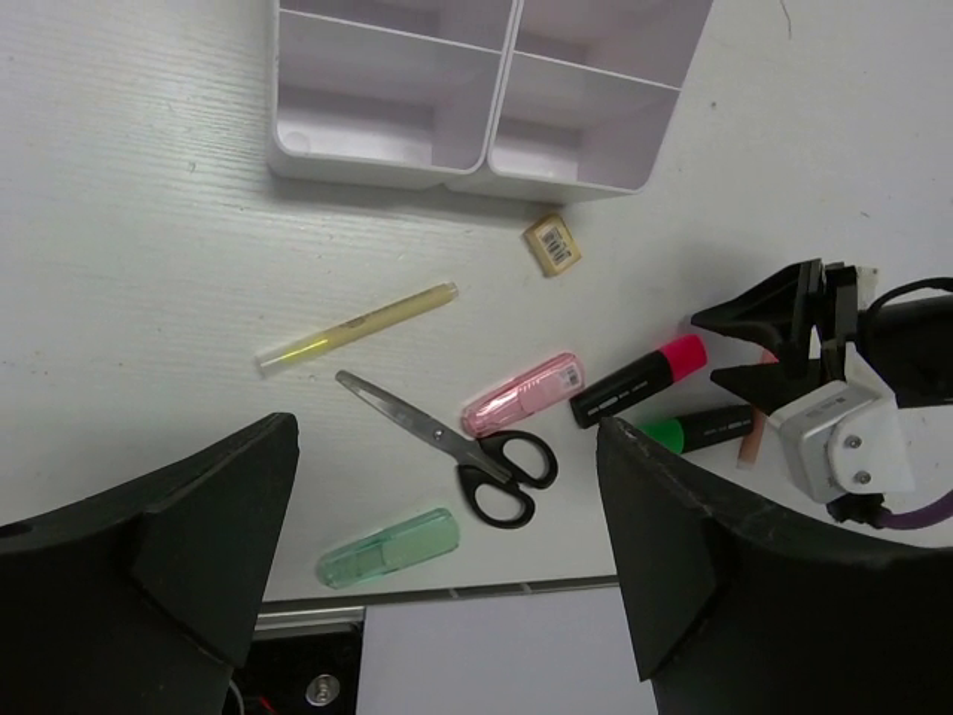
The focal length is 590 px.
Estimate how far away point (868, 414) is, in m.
0.24
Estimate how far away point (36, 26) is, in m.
0.26
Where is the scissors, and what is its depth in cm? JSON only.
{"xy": [484, 465], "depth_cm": 37.3}
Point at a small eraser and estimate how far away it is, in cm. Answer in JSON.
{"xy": [551, 242], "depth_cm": 35.8}
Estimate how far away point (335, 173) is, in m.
0.29
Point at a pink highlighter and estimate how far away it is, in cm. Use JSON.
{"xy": [554, 380], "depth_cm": 37.2}
